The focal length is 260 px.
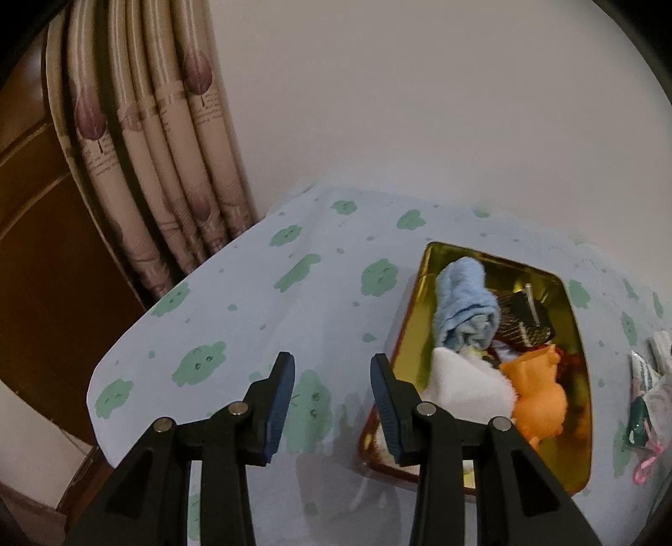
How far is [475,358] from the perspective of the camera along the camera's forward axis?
0.161 meters

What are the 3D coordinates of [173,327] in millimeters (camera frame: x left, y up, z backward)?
(188, -47, -265)

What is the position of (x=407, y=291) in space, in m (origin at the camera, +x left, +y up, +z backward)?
(-0.087, -0.004, -0.289)

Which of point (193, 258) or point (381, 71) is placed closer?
point (381, 71)

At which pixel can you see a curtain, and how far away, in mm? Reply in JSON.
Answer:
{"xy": [160, 168], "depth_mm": 476}

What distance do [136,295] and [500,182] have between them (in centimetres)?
81.7

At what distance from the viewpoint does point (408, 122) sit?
14.95 inches

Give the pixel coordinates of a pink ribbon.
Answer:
(644, 470)

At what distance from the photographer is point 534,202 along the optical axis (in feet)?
1.115

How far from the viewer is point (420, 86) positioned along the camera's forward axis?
1.055 ft

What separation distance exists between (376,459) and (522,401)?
11.7 centimetres

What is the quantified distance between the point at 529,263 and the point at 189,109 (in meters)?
0.804

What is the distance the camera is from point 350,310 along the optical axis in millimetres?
274

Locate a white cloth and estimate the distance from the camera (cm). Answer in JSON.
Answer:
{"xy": [466, 387], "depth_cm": 12.3}

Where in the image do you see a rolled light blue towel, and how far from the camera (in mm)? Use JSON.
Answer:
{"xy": [462, 303], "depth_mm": 183}

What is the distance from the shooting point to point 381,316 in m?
0.266

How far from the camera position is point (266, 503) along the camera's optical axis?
0.425ft

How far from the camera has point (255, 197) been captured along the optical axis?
710 millimetres

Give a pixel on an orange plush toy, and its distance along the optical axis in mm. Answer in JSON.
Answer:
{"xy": [542, 391], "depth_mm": 130}

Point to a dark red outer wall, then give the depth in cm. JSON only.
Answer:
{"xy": [403, 474], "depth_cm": 11.1}

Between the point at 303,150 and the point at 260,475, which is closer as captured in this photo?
the point at 260,475

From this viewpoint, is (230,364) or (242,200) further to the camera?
(242,200)

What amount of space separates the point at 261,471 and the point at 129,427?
0.146 m
